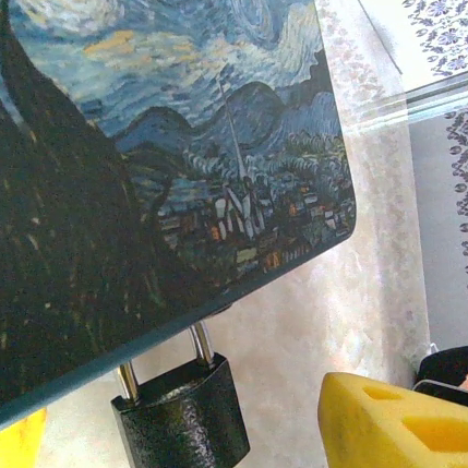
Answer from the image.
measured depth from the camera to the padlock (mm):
101
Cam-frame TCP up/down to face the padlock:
down
